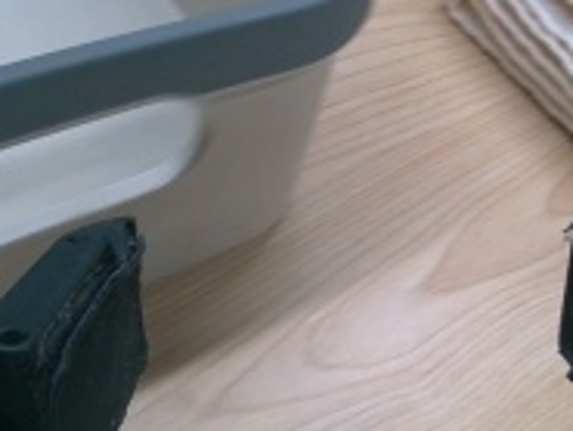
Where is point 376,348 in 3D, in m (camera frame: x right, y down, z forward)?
(0.025, 0.037, 0.187)

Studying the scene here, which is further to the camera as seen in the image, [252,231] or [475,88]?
[475,88]

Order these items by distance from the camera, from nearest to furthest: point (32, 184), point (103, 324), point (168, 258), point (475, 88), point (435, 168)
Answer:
point (103, 324) < point (168, 258) < point (32, 184) < point (435, 168) < point (475, 88)

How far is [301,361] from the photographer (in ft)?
0.60

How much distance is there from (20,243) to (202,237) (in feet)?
0.18

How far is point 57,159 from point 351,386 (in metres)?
0.11

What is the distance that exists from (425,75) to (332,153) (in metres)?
0.06

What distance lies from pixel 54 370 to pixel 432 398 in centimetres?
13.1

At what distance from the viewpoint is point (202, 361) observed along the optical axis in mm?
179

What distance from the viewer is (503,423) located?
178 millimetres

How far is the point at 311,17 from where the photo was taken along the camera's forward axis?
128 millimetres

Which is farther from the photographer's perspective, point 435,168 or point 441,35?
point 441,35

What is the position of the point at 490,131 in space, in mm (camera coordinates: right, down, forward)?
(74, -30, 242)

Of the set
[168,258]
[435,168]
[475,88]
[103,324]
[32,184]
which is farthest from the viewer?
[475,88]

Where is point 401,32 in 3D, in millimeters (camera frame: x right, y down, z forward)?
(46, -73, 270)

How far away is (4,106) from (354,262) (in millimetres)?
121

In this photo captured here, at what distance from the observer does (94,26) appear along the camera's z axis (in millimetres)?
246

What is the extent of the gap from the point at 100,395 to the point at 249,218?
0.11m

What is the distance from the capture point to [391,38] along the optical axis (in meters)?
0.27

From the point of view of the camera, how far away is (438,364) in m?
0.19

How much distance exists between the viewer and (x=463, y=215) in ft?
0.71

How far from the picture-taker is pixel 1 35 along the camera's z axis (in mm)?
239

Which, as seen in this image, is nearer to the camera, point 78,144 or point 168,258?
point 168,258
